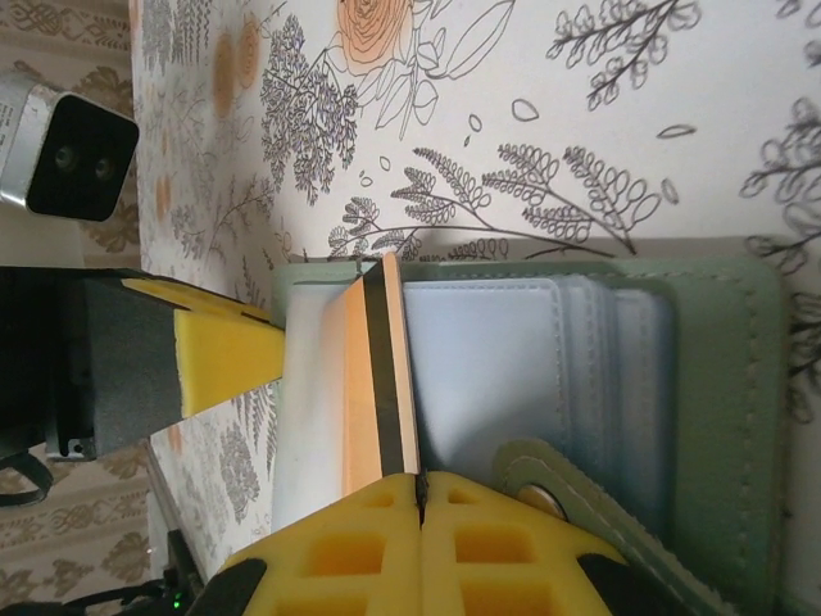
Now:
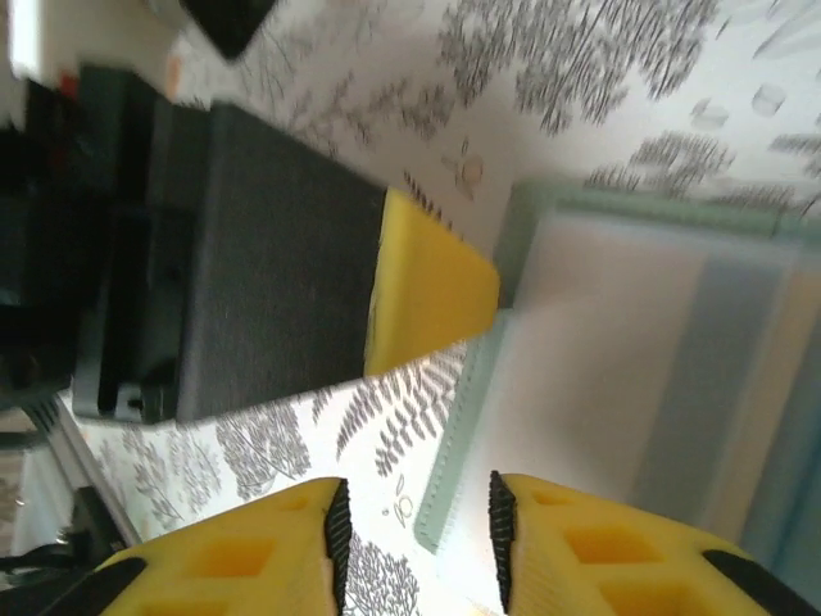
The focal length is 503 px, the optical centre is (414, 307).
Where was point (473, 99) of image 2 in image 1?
[280, 184]
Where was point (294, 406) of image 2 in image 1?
[246, 442]
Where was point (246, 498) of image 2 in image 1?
[238, 523]
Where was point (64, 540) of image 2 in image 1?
[163, 576]
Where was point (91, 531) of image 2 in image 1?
[177, 567]
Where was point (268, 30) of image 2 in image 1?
[199, 147]
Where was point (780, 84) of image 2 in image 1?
[388, 147]
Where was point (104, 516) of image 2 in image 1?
[183, 553]
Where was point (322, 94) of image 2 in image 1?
[225, 193]
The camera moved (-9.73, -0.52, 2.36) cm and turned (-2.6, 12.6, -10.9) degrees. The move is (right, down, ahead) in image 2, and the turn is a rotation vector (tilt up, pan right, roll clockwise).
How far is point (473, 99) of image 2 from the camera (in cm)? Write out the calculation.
Match in image 1: (280, 184)
Lens distortion: small
Without the rotation = (280, 184) rotated by (2.6, -12.6, 10.9) degrees = (182, 111)
Parallax in x = 182 - 473 = -291 px
Pixels from centre = 182 - 414 = -232 px
Depth = (focal length * move right - pixels from centre * move ahead) / parallax = (503 * (-9.73) - (-232) * 2.36) / (-291) = (-4894.19 - (-547.52)) / (-291) = -4346.67 / (-291) = 14.9 cm
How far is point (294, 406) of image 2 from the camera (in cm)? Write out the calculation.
Match in image 1: (246, 442)
Lens distortion: small
Without the rotation = (246, 442) rotated by (2.6, -12.6, 10.9) degrees = (90, 383)
Parallax in x = 90 - 294 = -204 px
Pixels from centre = 90 - 414 = -324 px
Depth = (focal length * move right - pixels from centre * move ahead) / parallax = (503 * (-9.73) - (-324) * 2.36) / (-204) = (-4894.19 - (-764.64)) / (-204) = -4129.55 / (-204) = 20.2 cm
